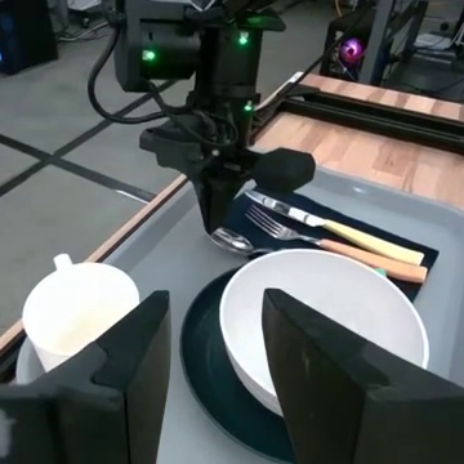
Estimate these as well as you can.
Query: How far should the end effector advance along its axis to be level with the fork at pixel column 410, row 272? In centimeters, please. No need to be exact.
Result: around 29 cm
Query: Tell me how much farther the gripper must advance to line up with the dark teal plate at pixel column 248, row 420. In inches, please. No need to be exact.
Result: around 6 in
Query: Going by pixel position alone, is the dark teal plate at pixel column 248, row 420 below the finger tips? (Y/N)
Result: Y
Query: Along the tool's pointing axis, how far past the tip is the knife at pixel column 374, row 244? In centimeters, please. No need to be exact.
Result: around 33 cm
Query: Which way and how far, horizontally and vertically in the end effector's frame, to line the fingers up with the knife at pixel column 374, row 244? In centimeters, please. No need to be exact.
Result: 20 cm to the right and 11 cm down
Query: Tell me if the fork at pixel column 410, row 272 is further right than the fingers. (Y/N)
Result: Y
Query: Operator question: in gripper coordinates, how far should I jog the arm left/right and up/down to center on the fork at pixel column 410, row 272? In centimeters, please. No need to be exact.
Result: 22 cm to the right and 13 cm down
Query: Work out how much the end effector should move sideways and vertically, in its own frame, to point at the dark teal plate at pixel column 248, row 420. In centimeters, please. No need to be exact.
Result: 4 cm to the right and 19 cm down
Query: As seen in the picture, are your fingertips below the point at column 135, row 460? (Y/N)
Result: N
